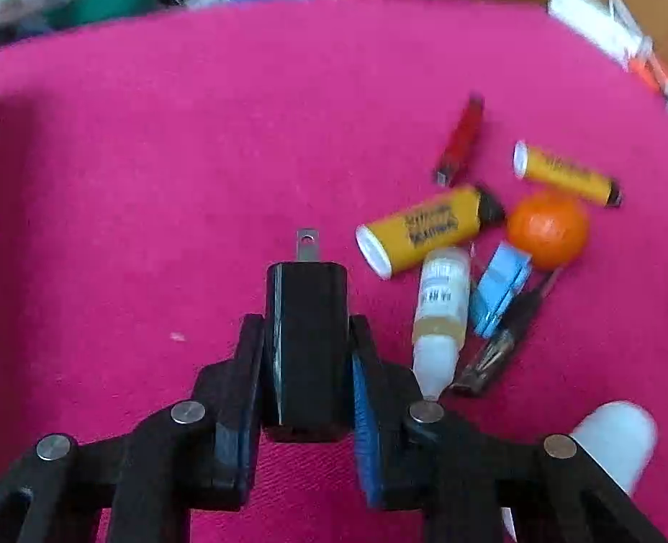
Question: The surface at (42, 328): less than 7 centimeters from camera?
Answer: no

Question: The surface at (78, 458): less than 5 centimeters from camera?
Answer: no

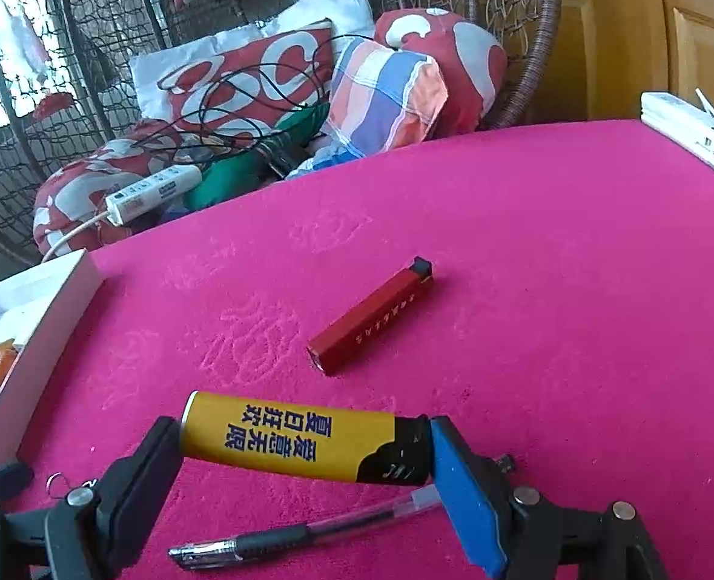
Question: The surface at (392, 395): less than 7 centimeters from camera?
Answer: no

Question: The surface at (259, 106): less than 100 centimeters from camera?
Answer: yes

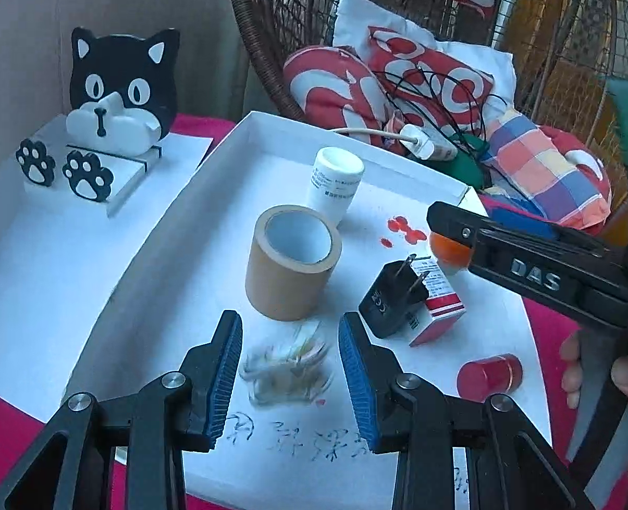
Question: The surface at (521, 188): less than 30 centimeters from camera?
Answer: no

Question: The surface at (243, 316): less than 30 centimeters from camera?
Answer: yes

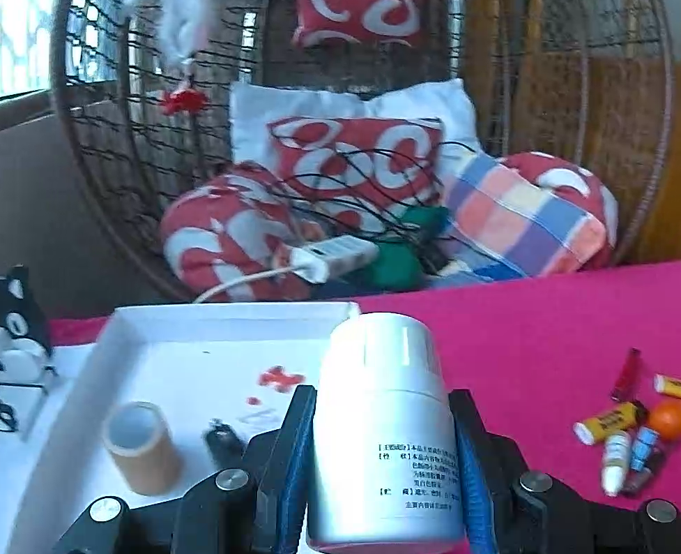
Question: The surface at (498, 520): less than 20 centimeters from camera?
Answer: yes

Question: The surface at (449, 474): less than 12 centimeters from camera?
Answer: yes

